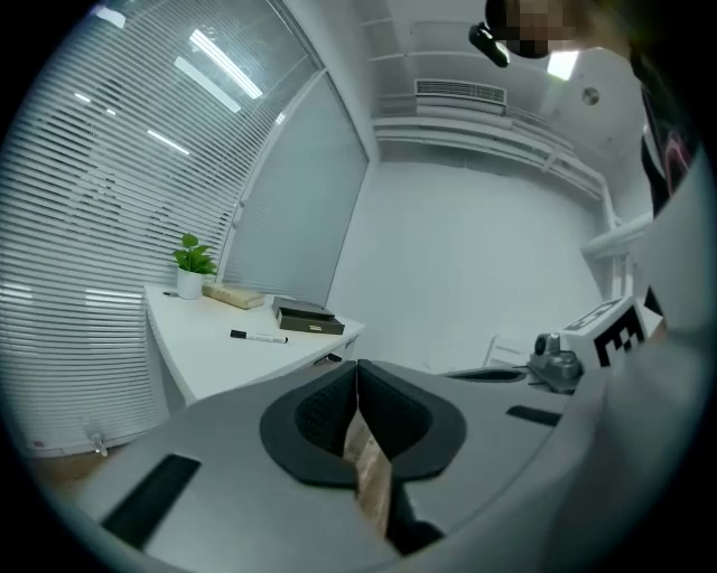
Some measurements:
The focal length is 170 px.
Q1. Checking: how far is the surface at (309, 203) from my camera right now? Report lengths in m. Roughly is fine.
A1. 1.11 m.

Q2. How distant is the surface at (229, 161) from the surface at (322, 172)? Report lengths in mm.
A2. 725 mm.

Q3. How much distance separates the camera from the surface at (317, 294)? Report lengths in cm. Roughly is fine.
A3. 153 cm.

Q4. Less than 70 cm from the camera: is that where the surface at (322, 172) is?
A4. No.

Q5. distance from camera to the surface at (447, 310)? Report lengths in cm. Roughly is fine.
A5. 151 cm.

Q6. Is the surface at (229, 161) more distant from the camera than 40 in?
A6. No.

